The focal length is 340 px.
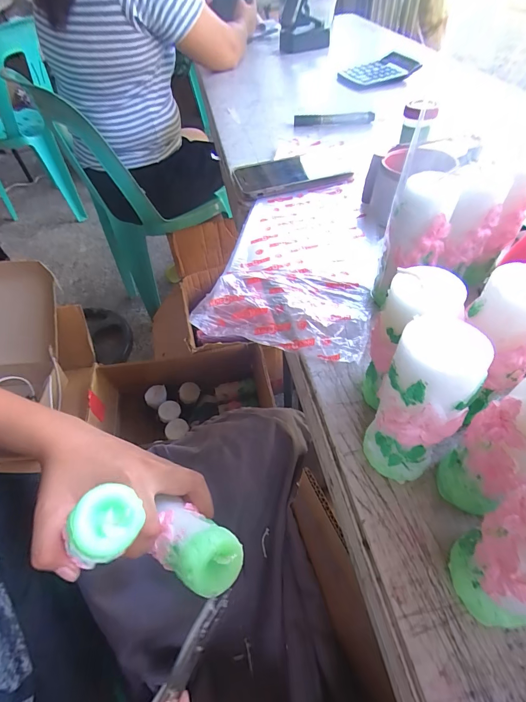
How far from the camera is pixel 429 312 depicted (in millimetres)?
171

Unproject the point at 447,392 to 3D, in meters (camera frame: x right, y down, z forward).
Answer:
(0.082, 0.018, 0.150)

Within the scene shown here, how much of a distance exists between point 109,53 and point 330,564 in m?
1.058

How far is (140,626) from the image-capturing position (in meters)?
0.312

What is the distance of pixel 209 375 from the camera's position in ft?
2.900

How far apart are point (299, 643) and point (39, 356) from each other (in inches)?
30.09

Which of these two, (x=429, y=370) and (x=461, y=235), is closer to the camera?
(x=429, y=370)

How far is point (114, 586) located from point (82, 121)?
34.20 inches

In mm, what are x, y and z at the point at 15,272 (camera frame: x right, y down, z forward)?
(-552, -176, 756)

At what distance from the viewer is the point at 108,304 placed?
139.7 centimetres

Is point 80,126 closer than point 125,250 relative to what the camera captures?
Yes

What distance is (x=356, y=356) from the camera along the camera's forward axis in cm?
27.7

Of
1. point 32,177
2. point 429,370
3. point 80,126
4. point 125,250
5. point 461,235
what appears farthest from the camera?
point 32,177

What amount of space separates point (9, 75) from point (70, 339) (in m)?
0.619

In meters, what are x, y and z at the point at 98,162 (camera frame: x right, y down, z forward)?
(-0.410, -0.469, 0.845)

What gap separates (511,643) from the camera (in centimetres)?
16.8

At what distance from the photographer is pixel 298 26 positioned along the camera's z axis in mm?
1048

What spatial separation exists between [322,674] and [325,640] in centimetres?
2.6

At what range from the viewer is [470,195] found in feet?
0.767

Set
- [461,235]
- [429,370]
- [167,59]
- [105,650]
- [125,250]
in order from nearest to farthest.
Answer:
[429,370] → [461,235] → [105,650] → [167,59] → [125,250]

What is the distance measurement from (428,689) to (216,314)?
285 millimetres

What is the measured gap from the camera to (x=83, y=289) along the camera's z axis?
4.813 feet

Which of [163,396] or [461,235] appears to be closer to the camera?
[461,235]
